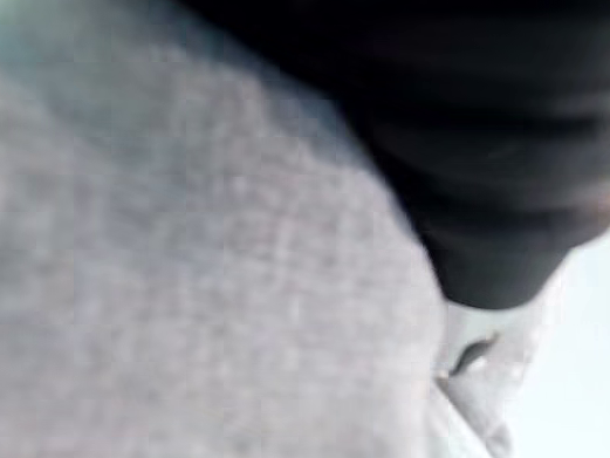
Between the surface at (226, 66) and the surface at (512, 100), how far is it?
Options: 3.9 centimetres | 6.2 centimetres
3.9 centimetres
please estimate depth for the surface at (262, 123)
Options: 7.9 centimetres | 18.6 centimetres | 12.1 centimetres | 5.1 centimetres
5.1 centimetres
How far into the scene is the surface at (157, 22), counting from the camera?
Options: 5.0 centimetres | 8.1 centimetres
5.0 centimetres
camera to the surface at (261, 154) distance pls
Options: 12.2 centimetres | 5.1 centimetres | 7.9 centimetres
5.1 centimetres
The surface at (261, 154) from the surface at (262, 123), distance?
0.4 centimetres
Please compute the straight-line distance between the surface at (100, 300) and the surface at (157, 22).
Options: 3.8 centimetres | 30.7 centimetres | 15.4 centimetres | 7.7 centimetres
3.8 centimetres
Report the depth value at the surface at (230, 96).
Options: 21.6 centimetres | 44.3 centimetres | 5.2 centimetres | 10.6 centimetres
5.2 centimetres
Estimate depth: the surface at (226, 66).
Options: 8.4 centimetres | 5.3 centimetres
5.3 centimetres
